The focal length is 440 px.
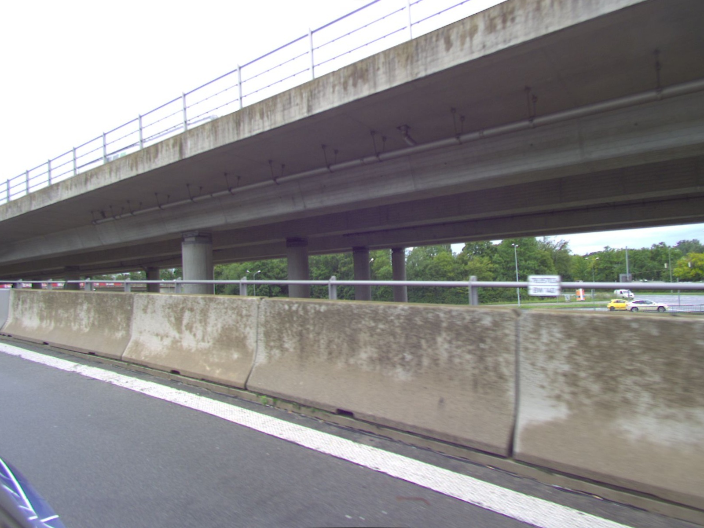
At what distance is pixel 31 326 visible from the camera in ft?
30.5

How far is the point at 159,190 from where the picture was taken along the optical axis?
50.4ft

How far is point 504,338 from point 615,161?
31774mm

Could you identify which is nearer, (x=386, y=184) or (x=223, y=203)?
(x=386, y=184)

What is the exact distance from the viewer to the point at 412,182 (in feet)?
37.6

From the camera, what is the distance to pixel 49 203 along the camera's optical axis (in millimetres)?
16700

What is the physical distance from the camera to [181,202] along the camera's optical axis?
15.1 metres

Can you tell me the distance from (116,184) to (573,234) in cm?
2833

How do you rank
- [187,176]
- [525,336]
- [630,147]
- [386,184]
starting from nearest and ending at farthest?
1. [630,147]
2. [386,184]
3. [187,176]
4. [525,336]

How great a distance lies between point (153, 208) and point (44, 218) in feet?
18.7

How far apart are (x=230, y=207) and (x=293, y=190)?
319 cm

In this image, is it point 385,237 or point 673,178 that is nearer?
point 673,178

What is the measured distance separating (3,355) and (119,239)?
13750 mm

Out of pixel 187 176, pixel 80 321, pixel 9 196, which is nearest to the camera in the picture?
pixel 80 321

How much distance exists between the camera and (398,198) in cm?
1245

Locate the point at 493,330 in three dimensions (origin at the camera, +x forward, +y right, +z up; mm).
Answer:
(42195, 13721, -6277)

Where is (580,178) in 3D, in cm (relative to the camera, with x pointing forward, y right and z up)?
(1555, 818, 298)

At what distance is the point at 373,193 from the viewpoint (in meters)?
12.2

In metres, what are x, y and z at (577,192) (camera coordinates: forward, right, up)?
(15.66, 8.14, 2.51)

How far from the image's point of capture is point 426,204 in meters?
19.4

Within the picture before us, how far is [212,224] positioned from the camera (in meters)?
16.8

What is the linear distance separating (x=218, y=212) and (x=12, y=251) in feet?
69.3
